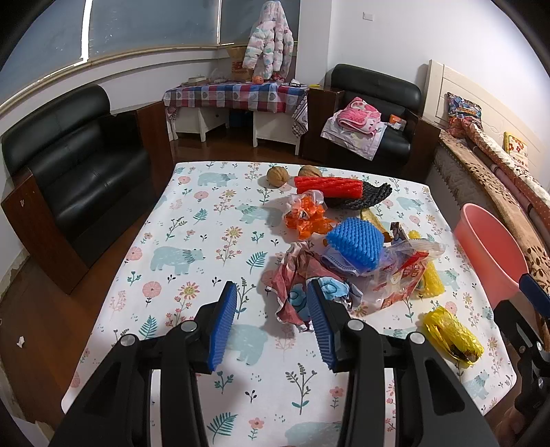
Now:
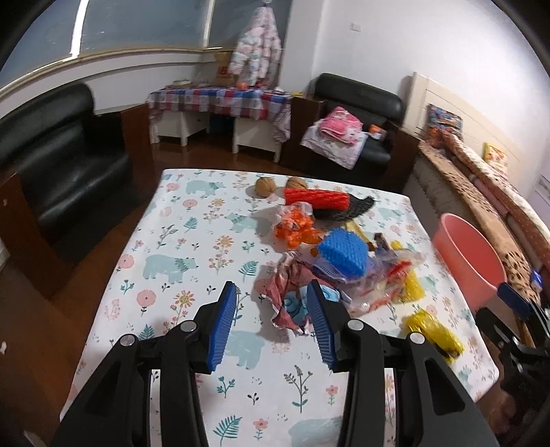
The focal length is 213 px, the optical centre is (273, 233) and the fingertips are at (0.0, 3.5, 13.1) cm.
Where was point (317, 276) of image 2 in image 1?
[326, 268]
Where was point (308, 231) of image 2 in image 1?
[319, 221]
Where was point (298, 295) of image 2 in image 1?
[304, 288]
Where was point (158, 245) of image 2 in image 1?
[166, 237]
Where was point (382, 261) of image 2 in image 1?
[396, 251]
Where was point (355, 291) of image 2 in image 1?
[368, 285]
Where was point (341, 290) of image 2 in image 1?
[352, 283]
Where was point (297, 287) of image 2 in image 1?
[304, 279]
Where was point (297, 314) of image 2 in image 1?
[303, 308]
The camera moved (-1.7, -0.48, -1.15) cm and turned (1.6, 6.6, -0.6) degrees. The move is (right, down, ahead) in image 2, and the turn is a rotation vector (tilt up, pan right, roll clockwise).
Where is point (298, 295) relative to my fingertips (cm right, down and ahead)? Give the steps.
Same point in image 1: (304, 288)
Lens distortion: small
Without the rotation = (304, 288) rotated by (-1.6, -6.6, 0.6) degrees = (279, 294)
Disparity in x = 279 - 298 = -19 px
Pixels from centre = 279 - 273 = 6 px
Depth = (focal length · move right - pixels from centre · move ahead) / disparity = (213 · (-1.7) - 6 · (-1.15)) / (-19) = (-362.1 - (-6.9)) / (-19) = -355.2 / (-19) = 18.7 cm
Right of the camera ≈ 2.3 cm
Down from the camera ≈ 5.7 cm
Offset = (right, down, depth) - fingertips = (2.3, 5.7, 18.7) - (0.0, 3.5, 13.1) = (2.3, 2.2, 5.6) cm
Is that point where the fingertips would close? no
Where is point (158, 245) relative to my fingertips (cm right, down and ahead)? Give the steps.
Same point in image 1: (166, 237)
Lens distortion: too large to triangulate
Estimated depth ≈ 24.1 cm
Right of the camera ≈ -14.6 cm
Down from the camera ≈ 1.5 cm
Offset = (right, down, depth) - fingertips = (-14.6, 1.5, 24.1) - (0.0, 3.5, 13.1) = (-14.6, -2.0, 11.0) cm
Is that point where the fingertips would close? no
